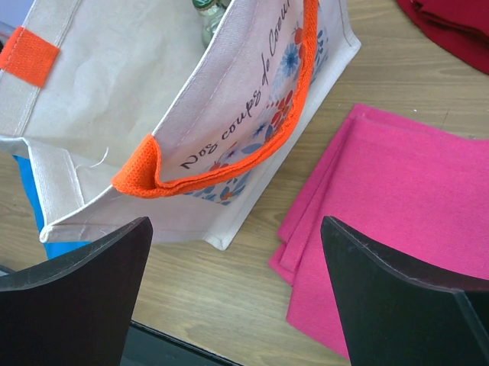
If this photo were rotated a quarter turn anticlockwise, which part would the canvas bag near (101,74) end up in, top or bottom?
bottom
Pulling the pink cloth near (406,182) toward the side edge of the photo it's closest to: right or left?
right
